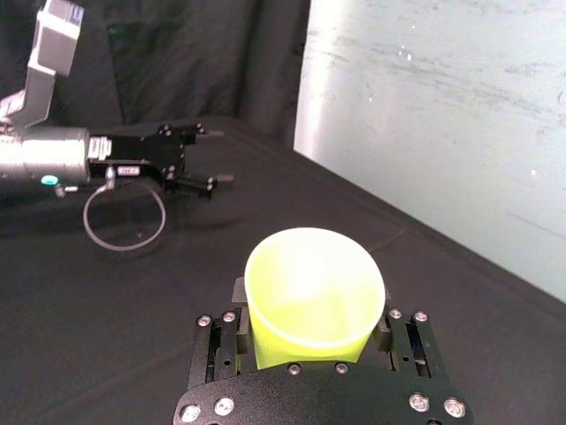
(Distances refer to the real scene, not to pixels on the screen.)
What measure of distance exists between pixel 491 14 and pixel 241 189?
1.740 feet

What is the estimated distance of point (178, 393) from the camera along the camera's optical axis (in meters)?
0.270

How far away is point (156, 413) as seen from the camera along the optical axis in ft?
0.840

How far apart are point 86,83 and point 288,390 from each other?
2.495ft

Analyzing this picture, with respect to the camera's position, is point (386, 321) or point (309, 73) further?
point (309, 73)

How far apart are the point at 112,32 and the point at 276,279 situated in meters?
0.697

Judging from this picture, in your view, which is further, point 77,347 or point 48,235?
point 48,235

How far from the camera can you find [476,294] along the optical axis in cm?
39.4

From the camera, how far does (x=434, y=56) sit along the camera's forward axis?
703 mm

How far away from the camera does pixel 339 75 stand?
3.031ft

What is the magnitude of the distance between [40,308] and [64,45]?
23.7cm

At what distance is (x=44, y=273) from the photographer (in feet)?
1.204

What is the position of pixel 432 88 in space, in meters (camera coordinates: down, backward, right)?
(-0.270, -0.724, 0.306)

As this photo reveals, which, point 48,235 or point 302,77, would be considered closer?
point 48,235

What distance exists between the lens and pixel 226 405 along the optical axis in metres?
0.111

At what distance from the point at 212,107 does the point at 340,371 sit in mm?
828

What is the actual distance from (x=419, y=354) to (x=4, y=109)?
1.248 feet

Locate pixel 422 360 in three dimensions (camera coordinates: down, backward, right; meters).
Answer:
(0.060, -0.146, 0.057)

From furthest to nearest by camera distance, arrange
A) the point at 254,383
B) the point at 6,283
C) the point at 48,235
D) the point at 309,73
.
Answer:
the point at 309,73 → the point at 48,235 → the point at 6,283 → the point at 254,383

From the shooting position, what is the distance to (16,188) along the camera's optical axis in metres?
0.505

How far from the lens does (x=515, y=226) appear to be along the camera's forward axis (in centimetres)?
66.1

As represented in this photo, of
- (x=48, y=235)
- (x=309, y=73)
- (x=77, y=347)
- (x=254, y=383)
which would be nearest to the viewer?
(x=254, y=383)

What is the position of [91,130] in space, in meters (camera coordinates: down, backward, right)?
(-0.183, -0.725, -0.409)
